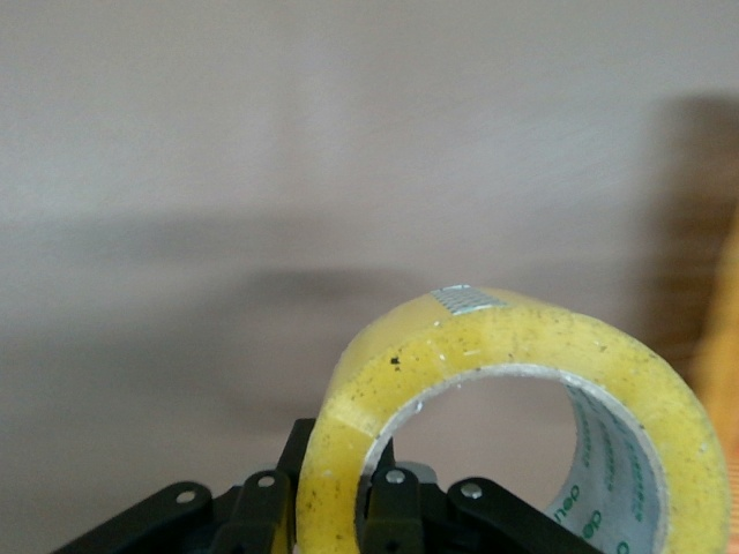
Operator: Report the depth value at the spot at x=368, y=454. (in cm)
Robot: As far as I can tell, the spot at x=368, y=454 is 11.4 centimeters from the camera.
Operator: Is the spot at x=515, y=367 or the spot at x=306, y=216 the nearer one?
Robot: Measured from the camera, the closer of the spot at x=515, y=367 and the spot at x=306, y=216 is the spot at x=515, y=367.
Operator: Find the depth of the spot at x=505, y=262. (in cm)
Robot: As far as I can tell, the spot at x=505, y=262 is 29.7 centimeters from the camera.
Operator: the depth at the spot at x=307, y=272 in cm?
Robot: Seen from the camera, the spot at x=307, y=272 lies at a depth of 29.6 centimeters.
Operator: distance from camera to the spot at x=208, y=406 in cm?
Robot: In camera coordinates, the spot at x=208, y=406 has a depth of 30.9 centimeters.
